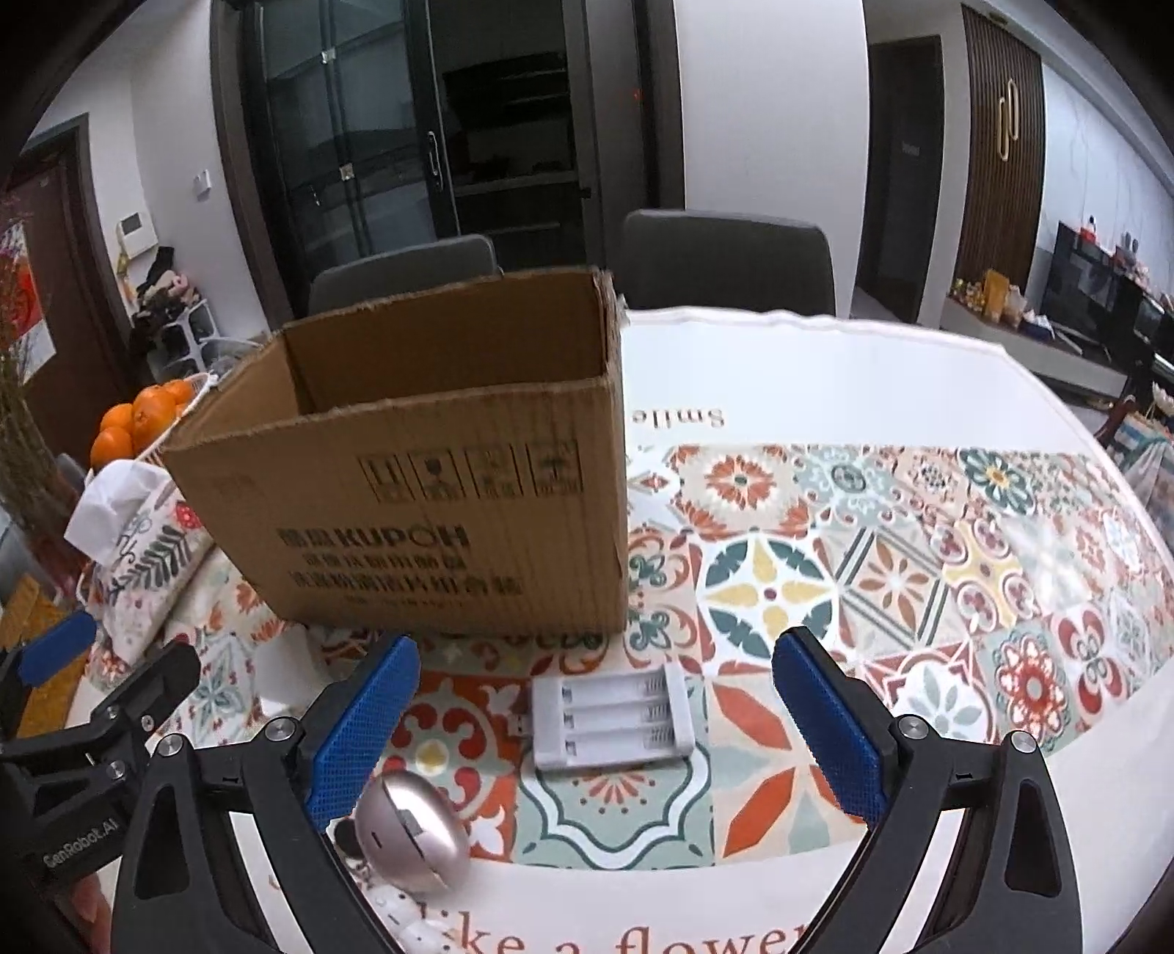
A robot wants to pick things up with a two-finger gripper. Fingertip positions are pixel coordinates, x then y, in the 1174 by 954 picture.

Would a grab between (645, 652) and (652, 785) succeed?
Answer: No

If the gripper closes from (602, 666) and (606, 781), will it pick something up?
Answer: No

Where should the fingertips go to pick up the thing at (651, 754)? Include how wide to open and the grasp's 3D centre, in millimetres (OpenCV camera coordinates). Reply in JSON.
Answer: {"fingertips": [[526, 726], [698, 710]], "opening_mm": 85, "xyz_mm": [9, 105, 203]}

